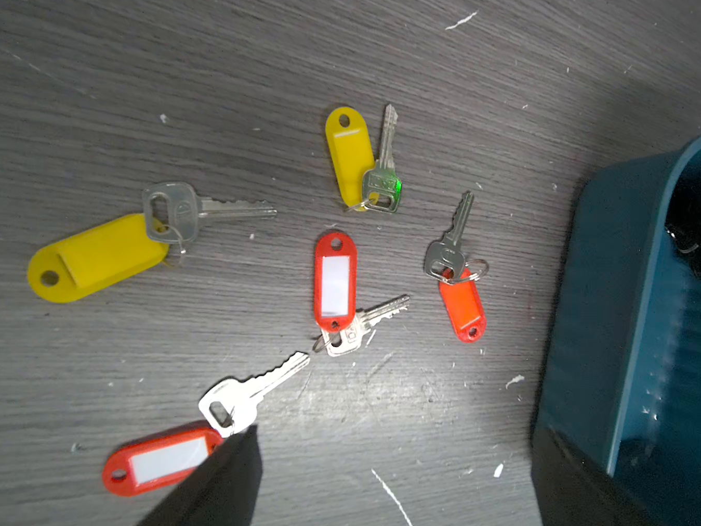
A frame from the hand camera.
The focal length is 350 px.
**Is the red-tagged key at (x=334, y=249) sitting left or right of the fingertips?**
I'm going with left.

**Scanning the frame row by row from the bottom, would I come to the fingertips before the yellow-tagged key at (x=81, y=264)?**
Yes.

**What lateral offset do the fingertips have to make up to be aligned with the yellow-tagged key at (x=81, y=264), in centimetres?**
Roughly 12.3 centimetres left for the yellow-tagged key at (x=81, y=264).

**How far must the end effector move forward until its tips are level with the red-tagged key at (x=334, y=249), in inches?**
4.1 inches from the fingertips.

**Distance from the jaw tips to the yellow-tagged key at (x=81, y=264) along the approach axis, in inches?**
2.4 inches or so.

